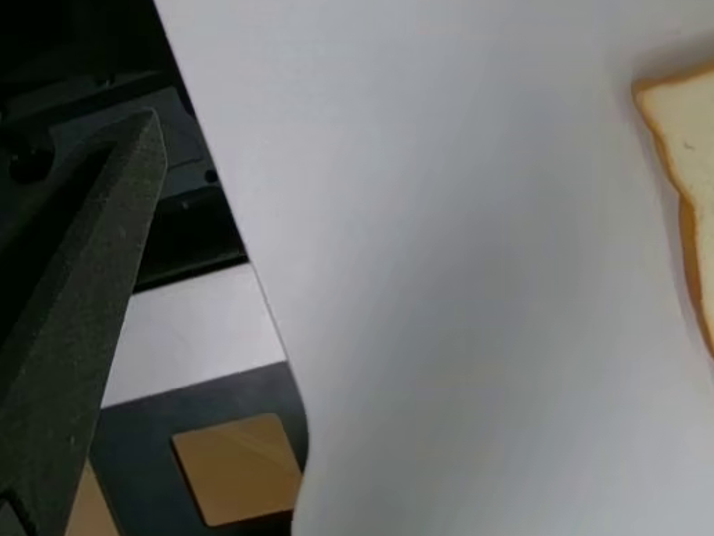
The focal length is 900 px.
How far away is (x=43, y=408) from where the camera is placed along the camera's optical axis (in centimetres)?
8.5

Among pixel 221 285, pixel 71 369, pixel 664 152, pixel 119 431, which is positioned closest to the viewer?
pixel 71 369

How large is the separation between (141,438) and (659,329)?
0.277 meters

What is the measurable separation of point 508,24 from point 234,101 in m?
0.094

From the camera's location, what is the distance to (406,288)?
0.309 metres

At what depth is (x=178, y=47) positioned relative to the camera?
0.293m

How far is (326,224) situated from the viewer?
0.306m

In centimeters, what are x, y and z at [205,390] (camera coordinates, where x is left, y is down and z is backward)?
(7.3, 5.9, -45.3)

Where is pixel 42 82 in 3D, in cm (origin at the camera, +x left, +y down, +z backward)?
(14.1, -8.4, -40.8)

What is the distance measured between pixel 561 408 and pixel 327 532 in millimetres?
100

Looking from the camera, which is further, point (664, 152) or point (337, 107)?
point (337, 107)

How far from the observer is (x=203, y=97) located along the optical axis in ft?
0.977

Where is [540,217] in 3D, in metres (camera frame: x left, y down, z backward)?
(-0.061, -0.017, -0.294)

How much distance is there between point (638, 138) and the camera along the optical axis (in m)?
0.281

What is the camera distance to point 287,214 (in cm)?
30.7

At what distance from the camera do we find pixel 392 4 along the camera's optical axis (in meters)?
0.279

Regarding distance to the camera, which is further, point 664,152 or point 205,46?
point 205,46

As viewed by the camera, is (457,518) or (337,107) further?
(457,518)

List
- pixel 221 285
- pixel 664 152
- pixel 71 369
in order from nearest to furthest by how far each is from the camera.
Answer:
pixel 71 369 < pixel 664 152 < pixel 221 285

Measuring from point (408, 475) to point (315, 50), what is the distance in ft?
0.511

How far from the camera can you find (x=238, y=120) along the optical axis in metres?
0.299

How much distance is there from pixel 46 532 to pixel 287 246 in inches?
8.89

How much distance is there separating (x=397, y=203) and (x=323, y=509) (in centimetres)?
12.0
